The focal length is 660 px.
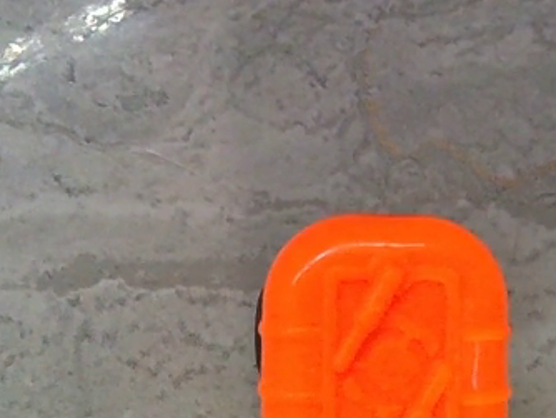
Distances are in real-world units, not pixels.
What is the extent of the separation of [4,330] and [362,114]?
0.065 metres

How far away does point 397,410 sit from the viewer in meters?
0.062

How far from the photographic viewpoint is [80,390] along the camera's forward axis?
10.4cm

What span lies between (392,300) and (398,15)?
55mm

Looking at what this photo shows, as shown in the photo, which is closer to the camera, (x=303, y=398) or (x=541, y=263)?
(x=303, y=398)

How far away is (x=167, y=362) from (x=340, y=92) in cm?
4.9

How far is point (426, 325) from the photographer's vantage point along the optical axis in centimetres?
6.2

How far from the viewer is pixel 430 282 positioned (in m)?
0.062

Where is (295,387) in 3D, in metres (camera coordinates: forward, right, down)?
(0.066, 0.002, 0.018)

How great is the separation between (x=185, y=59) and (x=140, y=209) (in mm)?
25

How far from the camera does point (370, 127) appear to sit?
0.099 metres

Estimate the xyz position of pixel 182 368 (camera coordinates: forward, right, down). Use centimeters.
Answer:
(10.1, -1.4, 2.4)

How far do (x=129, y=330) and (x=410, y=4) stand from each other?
6.6 centimetres

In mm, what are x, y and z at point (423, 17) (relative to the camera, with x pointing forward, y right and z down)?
(100, 22, -29)

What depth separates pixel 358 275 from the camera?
0.064 metres

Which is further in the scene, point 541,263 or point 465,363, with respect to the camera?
point 541,263

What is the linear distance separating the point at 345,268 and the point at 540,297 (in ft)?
0.140

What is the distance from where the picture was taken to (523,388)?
0.091 meters

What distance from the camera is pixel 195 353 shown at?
101 millimetres

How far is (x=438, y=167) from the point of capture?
0.097m
